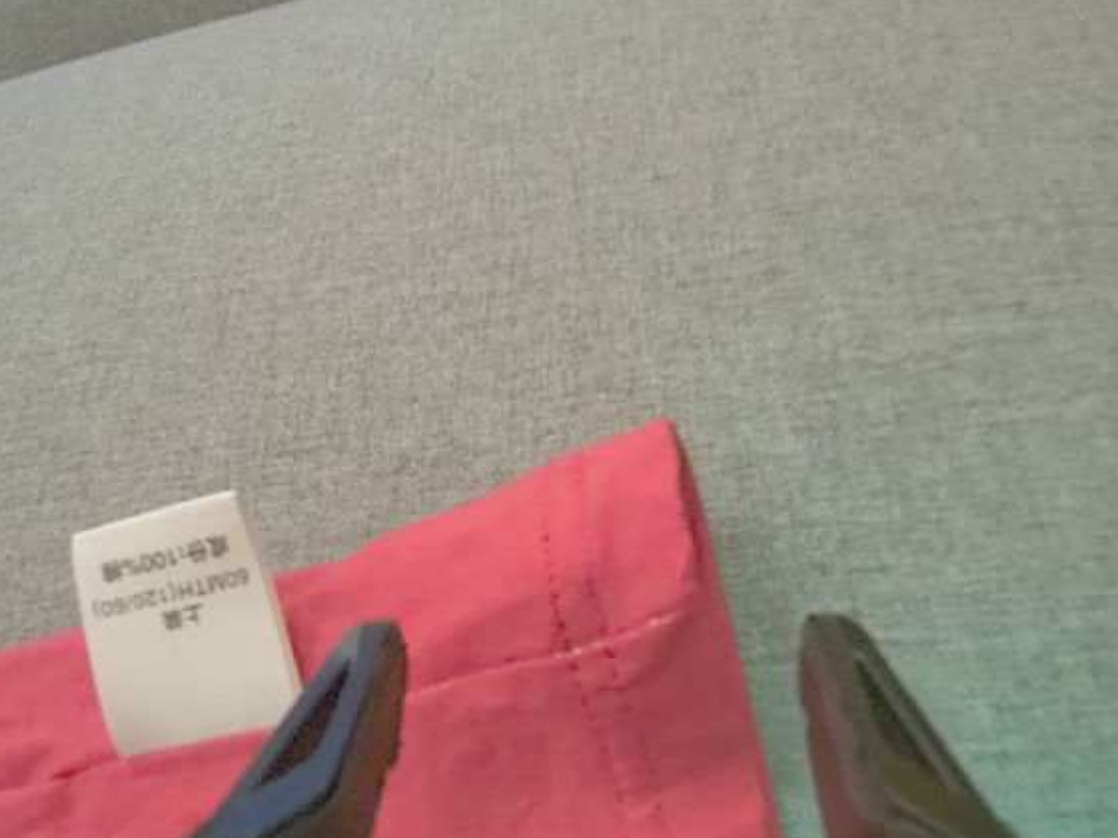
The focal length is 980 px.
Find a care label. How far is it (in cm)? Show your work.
Pixel: (178, 617)
Edge pixels: (155, 510), (212, 738)
Apparent span = √((212 - 155)² + (738 - 510)²) = 235 px
True span ≈ 3.5 cm
Distance from the camera = focal length · true span / apparent span = 980 · 3.5 / 235 = 14.6 cm
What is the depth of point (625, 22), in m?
0.23
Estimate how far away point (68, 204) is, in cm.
25.0
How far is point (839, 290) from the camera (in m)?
0.17
